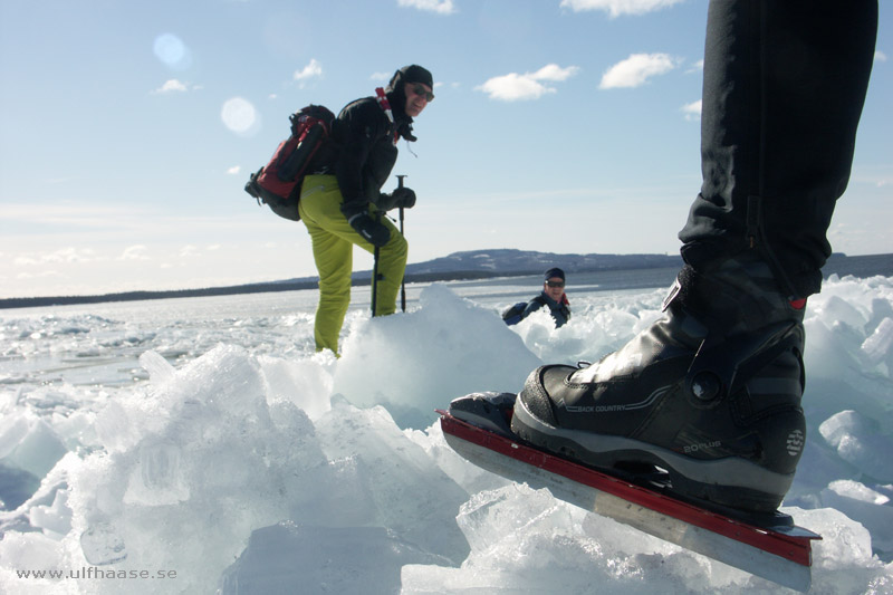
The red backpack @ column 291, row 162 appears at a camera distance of 374.9 centimeters.
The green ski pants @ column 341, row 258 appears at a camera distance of 424.6 centimeters.
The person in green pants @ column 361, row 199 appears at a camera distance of 371.3 centimeters.
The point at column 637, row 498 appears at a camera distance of 156.9 centimeters.
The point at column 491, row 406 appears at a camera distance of 181.1 centimeters.
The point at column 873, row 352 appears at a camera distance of 325.1 centimeters.
